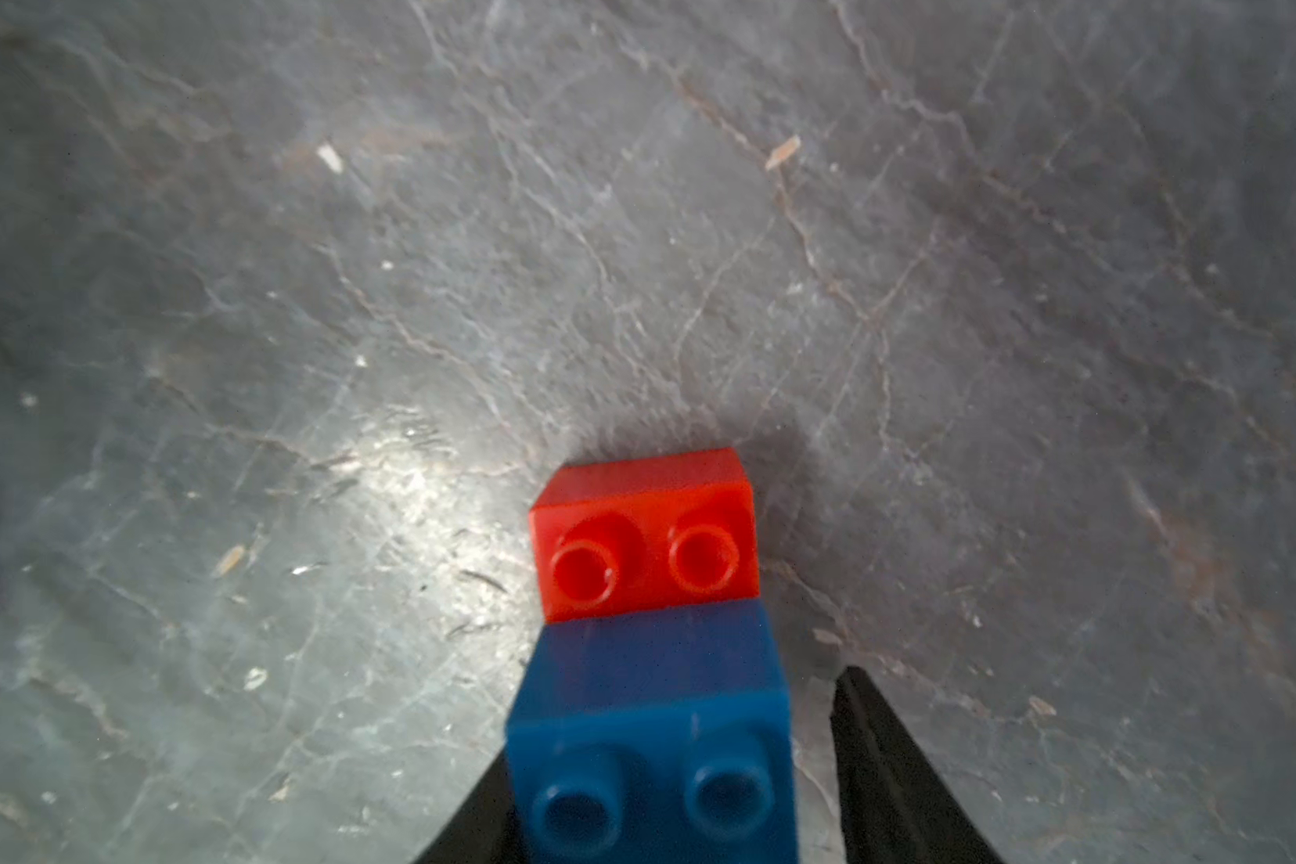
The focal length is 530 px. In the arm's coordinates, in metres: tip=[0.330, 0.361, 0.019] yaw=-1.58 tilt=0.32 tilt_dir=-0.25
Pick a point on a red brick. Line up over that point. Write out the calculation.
Red brick: at (643, 534)
Where the gripper would land: (704, 697)
Error right in the picture ≈ -0.010 m
Error up in the picture ≈ 0.039 m
Picture right, in the arm's axes = (cos(yaw), sin(yaw)) = (cos(-1.58), sin(-1.58)) = (-0.009, -1.000)
Picture up, in the arm's axes = (-sin(yaw), cos(yaw)) = (1.000, -0.009)
Move = error right · picture right + error up · picture up = -0.010 · (-0.009, -1.000) + 0.039 · (1.000, -0.009) = (0.039, 0.010) m
Target = tip + move = (0.330, 0.361) + (0.039, 0.010) = (0.369, 0.371) m
Distance to move = √(0.039² + 0.010²) = 0.040 m
Lined up before the move (within 0.02 m)? 0.040 ≥ 0.02, so no
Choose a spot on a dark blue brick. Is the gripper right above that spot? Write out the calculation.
Dark blue brick: at (655, 697)
Where the gripper would land: (704, 697)
Error right in the picture ≈ -0.008 m
Error up in the picture ≈ 0.027 m
Picture right, in the arm's axes = (cos(yaw), sin(yaw)) = (cos(-1.58), sin(-1.58)) = (-0.009, -1.000)
Picture up, in the arm's axes = (-sin(yaw), cos(yaw)) = (1.000, -0.009)
Move = error right · picture right + error up · picture up = -0.008 · (-0.009, -1.000) + 0.027 · (1.000, -0.009) = (0.027, 0.008) m
Target = tip + move = (0.330, 0.361) + (0.027, 0.008) = (0.357, 0.369) m
Distance to move = √(0.027² + 0.008²) = 0.028 m
Lined up (within 0.02 m)? 0.028 ≥ 0.02, so no
